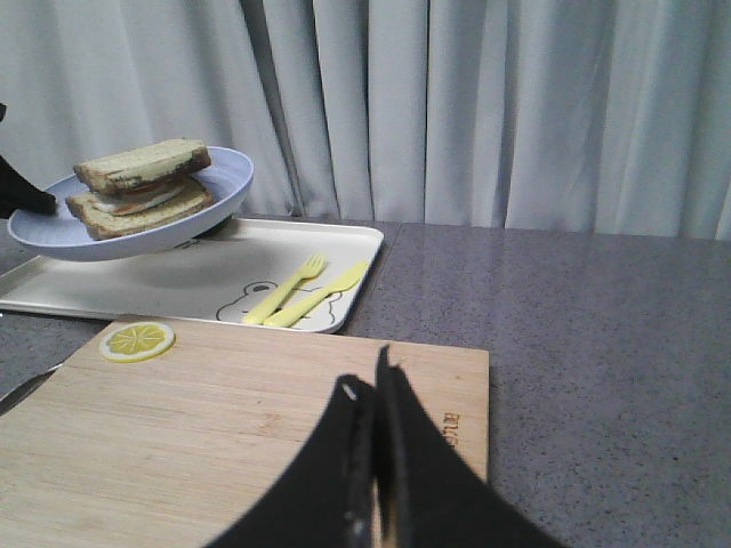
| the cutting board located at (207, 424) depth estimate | 37.7 cm. |
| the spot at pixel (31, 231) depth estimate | 53.1 cm. |
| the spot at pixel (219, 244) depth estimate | 70.1 cm. |
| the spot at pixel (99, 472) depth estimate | 34.0 cm. |
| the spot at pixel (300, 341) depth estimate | 46.7 cm. |
